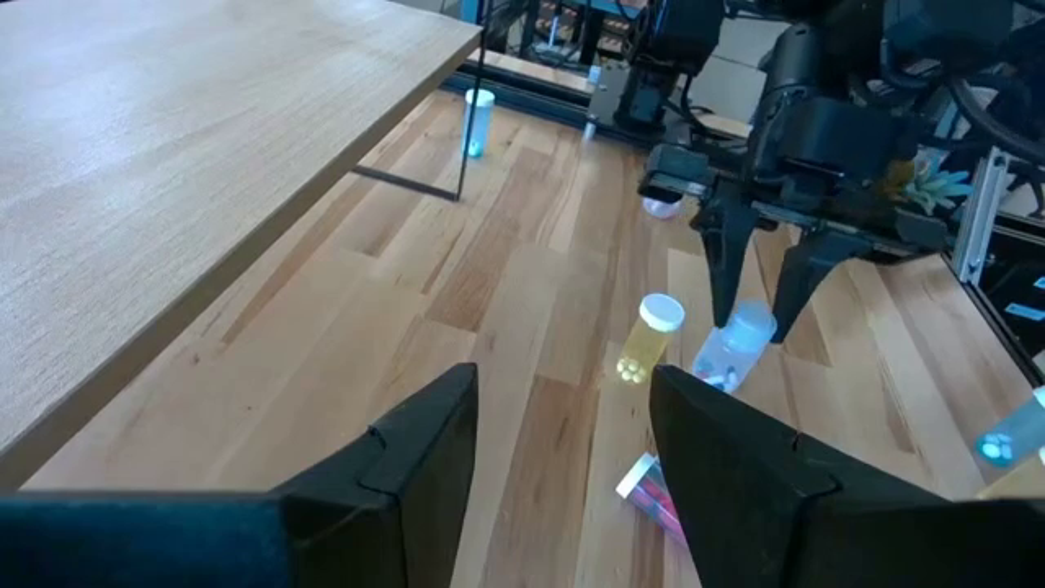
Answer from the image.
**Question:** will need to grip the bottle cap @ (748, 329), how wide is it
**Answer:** 2.6 cm.

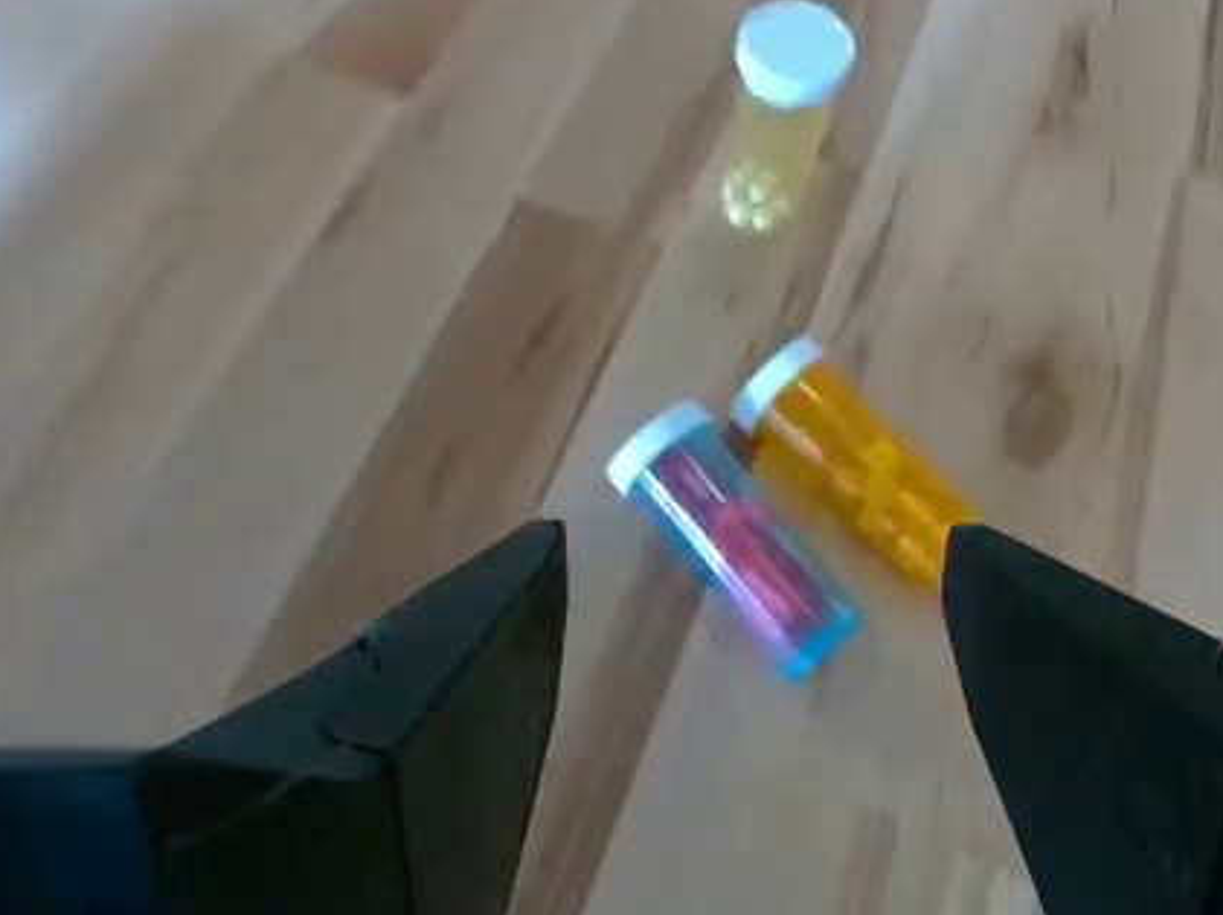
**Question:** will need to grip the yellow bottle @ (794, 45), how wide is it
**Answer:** 2.3 cm.

